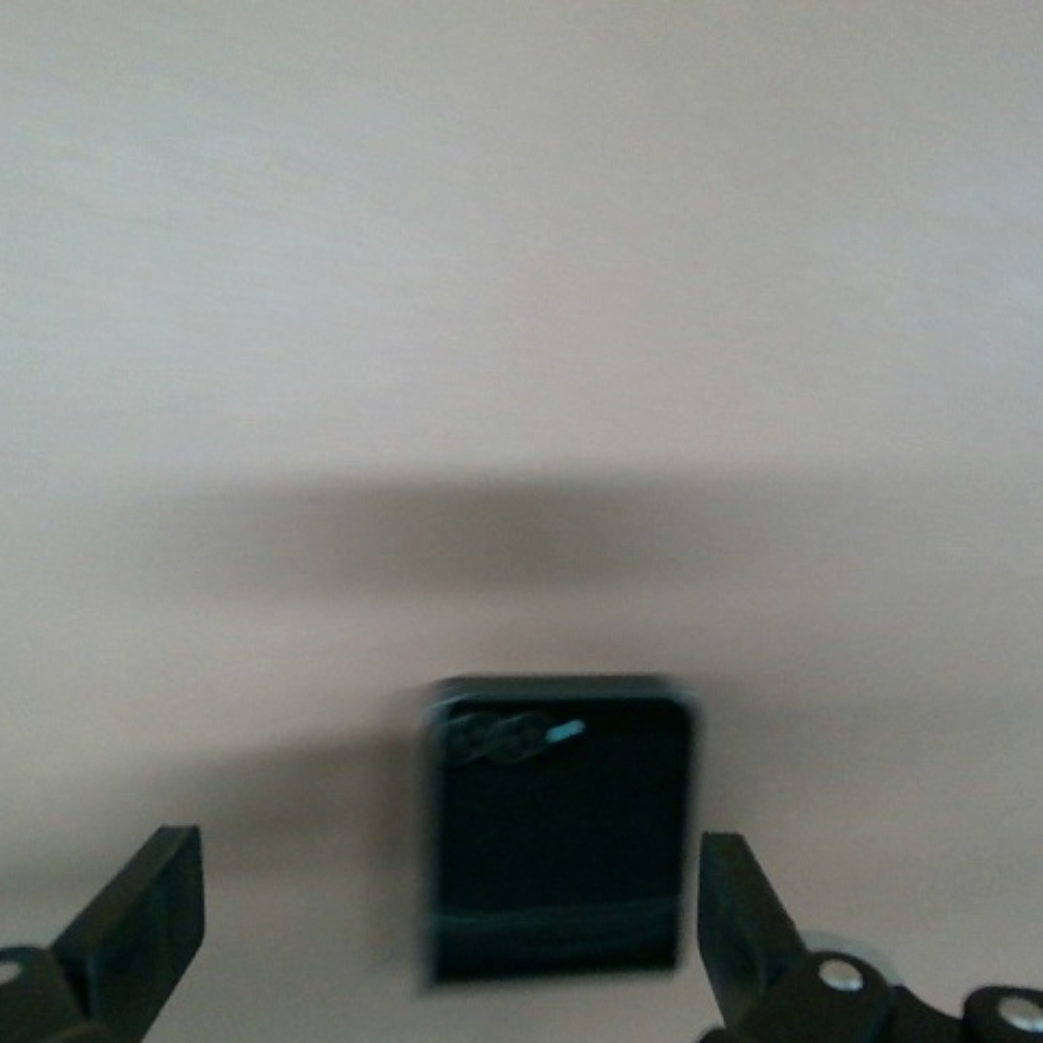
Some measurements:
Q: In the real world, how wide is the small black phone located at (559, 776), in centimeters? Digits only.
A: 6.7
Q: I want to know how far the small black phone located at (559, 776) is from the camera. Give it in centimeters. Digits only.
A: 21.1
